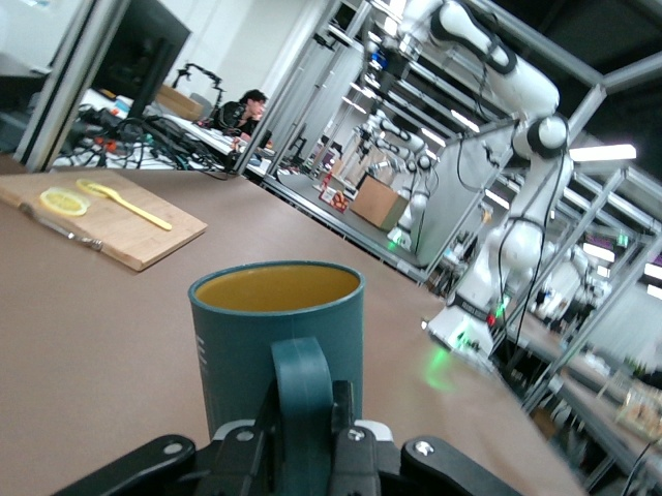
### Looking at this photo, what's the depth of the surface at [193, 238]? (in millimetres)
It's about 824 mm away.

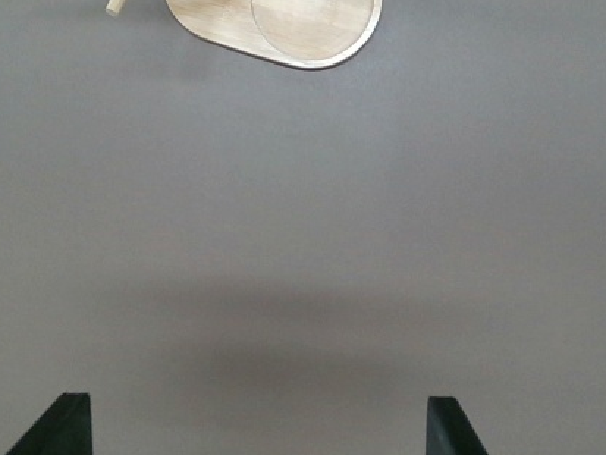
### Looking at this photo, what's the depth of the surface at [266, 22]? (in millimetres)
It's about 545 mm away.

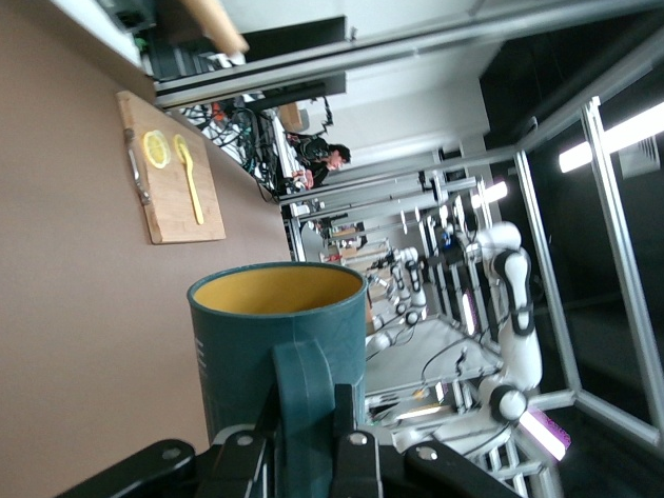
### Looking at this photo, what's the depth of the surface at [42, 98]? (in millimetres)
It's about 460 mm away.

